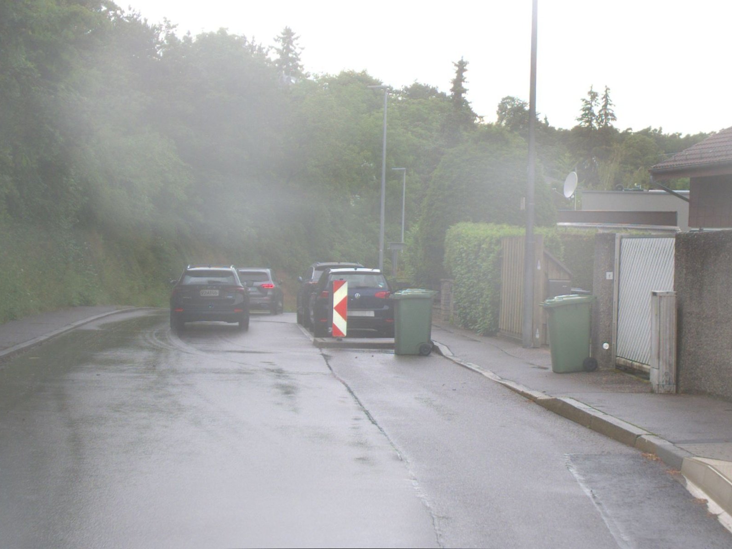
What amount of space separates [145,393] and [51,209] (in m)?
28.4

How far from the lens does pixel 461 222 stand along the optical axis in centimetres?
3798

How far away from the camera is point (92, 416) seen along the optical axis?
1544 centimetres

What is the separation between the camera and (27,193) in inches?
1615

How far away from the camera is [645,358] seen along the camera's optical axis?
20947 millimetres

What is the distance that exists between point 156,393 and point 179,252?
5950cm

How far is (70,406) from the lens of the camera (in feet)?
53.5

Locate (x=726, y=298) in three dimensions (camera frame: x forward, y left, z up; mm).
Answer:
(16608, -3812, -255)

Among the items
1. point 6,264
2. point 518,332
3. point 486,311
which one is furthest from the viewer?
point 6,264

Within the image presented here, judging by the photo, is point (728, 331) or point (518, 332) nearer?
point (728, 331)

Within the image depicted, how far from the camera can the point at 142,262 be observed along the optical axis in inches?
2641

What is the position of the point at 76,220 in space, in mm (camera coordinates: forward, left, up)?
(48986, 9077, 1669)

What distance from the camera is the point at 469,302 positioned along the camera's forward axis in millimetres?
36404

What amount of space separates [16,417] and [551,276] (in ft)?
42.4

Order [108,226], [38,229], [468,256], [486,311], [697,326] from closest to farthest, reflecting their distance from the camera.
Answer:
1. [697,326]
2. [486,311]
3. [468,256]
4. [38,229]
5. [108,226]

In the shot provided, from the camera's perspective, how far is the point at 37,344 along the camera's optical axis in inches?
1027

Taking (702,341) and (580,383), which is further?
(580,383)

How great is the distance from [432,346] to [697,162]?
17.5m

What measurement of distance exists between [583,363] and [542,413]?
5223 mm

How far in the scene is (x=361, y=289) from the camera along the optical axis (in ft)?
91.2

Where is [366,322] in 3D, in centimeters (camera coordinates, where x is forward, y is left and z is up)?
(2804, 0, -85)

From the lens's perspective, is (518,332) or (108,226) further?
(108,226)

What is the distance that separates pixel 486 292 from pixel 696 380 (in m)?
13.9
